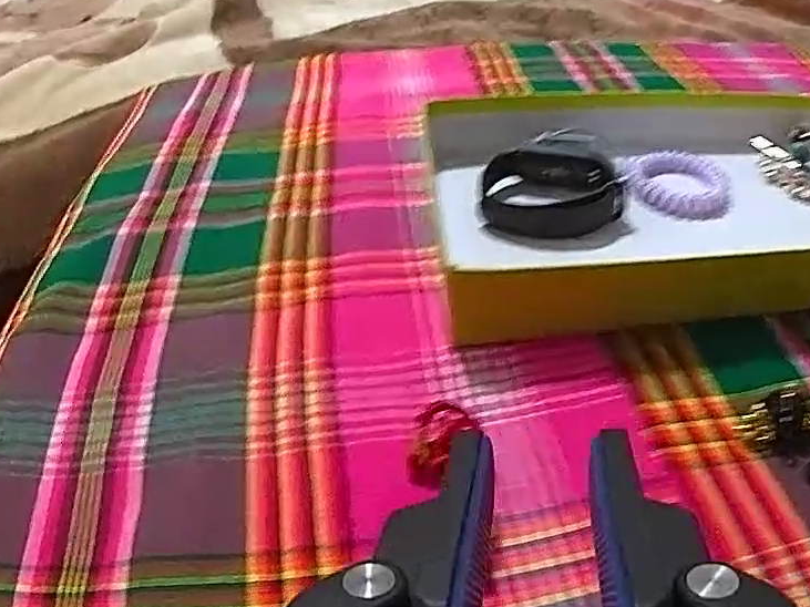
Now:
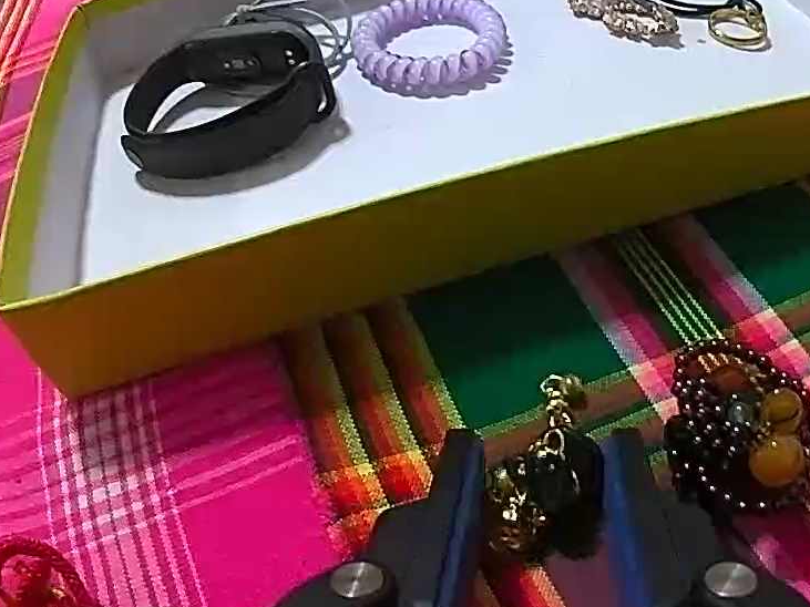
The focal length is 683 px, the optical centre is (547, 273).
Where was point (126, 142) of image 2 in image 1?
[482, 204]
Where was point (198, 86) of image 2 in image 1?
[518, 180]
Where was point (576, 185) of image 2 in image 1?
[786, 273]
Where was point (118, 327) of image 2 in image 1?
[522, 300]
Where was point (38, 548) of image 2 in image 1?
[458, 411]
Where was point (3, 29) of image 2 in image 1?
[306, 98]
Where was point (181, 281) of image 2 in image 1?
[574, 280]
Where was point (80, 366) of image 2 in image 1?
[480, 321]
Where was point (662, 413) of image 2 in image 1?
out of view
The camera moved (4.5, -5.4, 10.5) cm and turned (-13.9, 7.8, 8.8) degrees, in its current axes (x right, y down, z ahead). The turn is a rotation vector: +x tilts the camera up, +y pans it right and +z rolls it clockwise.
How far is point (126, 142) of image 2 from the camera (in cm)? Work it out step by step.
In image 1: (482, 204)
Lens distortion: too large to triangulate
Estimated depth ≈ 16.6 cm
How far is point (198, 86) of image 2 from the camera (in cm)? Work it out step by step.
In image 1: (518, 180)
Lens distortion: too large to triangulate
Estimated depth ≈ 20.3 cm
